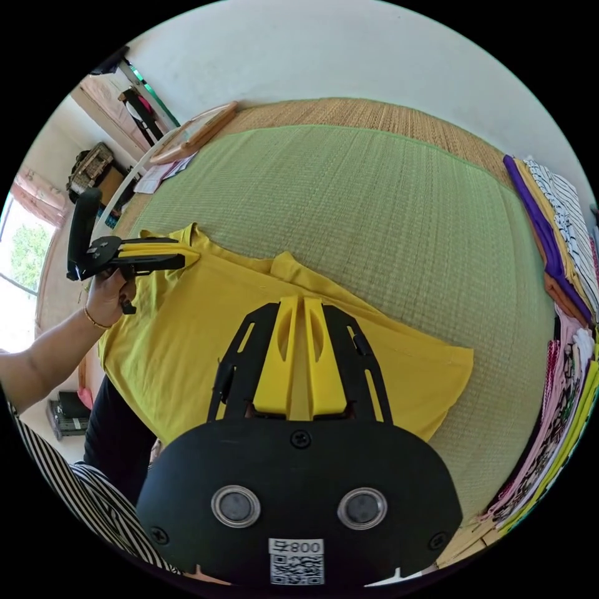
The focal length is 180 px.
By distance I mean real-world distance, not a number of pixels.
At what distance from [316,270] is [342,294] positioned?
5.3 cm

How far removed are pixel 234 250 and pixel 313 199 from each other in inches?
6.58

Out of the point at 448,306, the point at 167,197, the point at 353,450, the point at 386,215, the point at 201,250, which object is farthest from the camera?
the point at 167,197

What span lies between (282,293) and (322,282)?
0.178ft

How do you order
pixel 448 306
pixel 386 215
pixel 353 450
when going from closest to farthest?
pixel 353 450 < pixel 448 306 < pixel 386 215

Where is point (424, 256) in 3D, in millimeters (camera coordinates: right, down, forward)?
(180, -70, 214)

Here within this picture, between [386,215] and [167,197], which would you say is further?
[167,197]

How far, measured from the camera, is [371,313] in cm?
20.8

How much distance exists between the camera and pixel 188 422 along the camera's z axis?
0.722ft

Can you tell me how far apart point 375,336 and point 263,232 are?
24.1 cm

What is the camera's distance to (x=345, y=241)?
9.73 inches

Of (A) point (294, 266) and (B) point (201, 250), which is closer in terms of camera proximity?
(A) point (294, 266)

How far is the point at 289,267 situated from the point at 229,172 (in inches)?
14.20

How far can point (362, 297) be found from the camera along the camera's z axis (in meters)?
0.22

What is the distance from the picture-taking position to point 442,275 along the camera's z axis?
0.665 ft

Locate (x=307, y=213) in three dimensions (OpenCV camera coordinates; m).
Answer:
(0.009, -0.154, 0.273)

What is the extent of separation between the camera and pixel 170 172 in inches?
18.21

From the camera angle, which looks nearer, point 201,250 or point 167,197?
point 201,250

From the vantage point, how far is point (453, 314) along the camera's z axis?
188mm

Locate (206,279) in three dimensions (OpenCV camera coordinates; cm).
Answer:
(-16.6, -4.5, 28.0)

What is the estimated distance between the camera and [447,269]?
0.20 meters

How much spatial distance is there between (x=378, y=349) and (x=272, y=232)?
0.787 feet

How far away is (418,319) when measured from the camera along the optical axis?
0.20 meters
